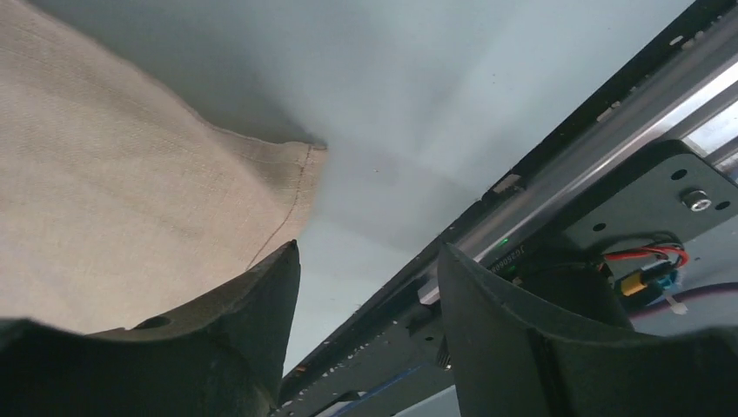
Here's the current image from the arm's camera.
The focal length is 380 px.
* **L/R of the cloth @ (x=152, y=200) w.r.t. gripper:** left
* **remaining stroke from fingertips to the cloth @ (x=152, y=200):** 0.03 meters
